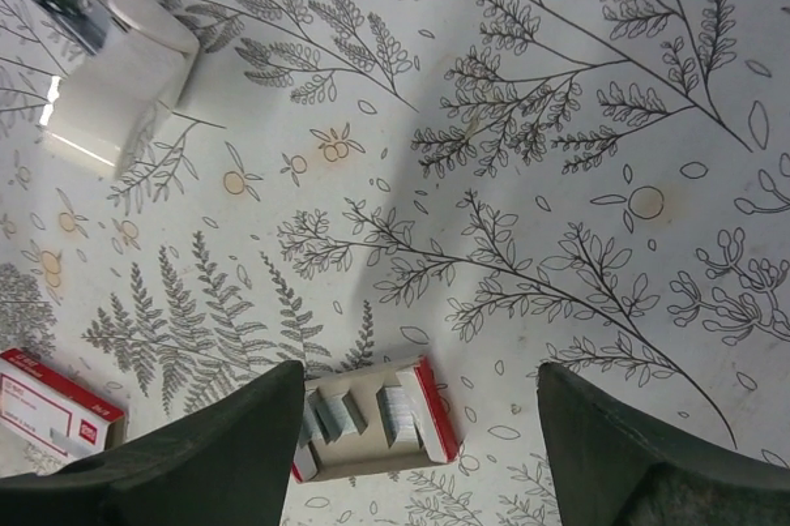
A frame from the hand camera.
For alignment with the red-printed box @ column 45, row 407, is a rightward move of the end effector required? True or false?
false
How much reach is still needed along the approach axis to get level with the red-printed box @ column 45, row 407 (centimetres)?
roughly 3.4 cm
